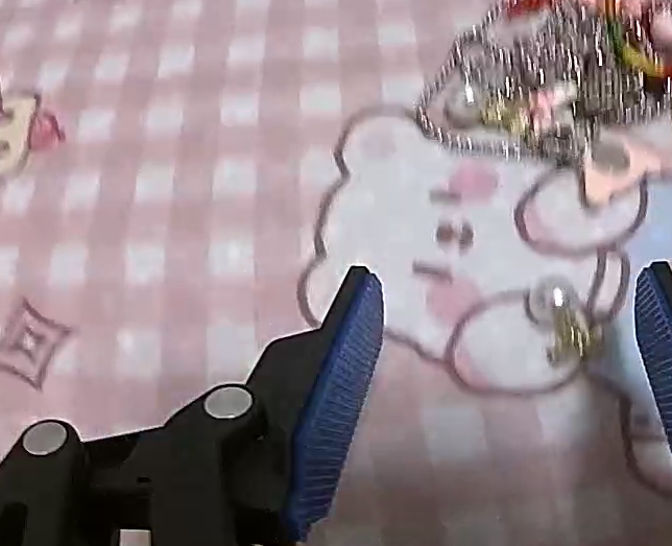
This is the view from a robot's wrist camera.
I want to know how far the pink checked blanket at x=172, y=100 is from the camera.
About 18.8 cm.
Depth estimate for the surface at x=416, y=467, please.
13.2 cm or so.
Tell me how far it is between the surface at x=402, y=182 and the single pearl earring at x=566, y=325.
5.5 cm or so.
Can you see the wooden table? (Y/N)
N
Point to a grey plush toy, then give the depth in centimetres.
I don't see a grey plush toy.
